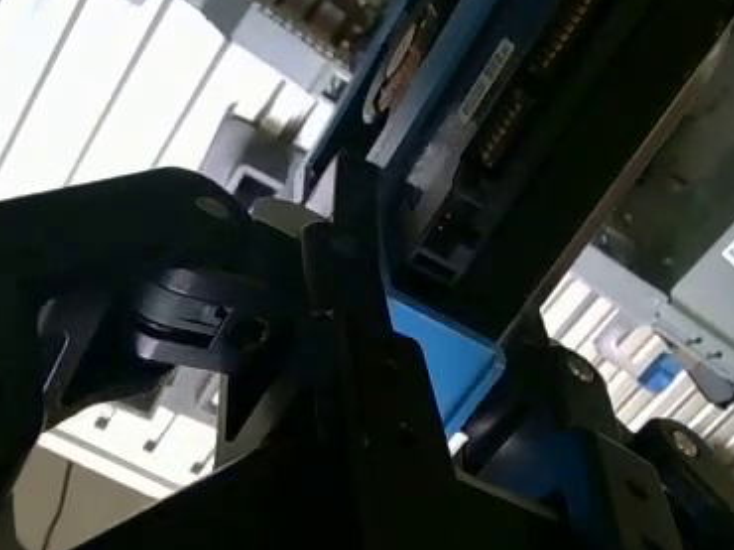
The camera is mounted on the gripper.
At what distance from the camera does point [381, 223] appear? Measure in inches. 5.8 in
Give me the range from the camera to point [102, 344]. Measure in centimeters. 10.1 cm
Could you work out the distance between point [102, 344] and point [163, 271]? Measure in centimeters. 1.2 cm
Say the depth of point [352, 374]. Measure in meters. 0.089 m
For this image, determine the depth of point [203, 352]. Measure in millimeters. 108 mm
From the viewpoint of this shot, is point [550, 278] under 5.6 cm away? Nope
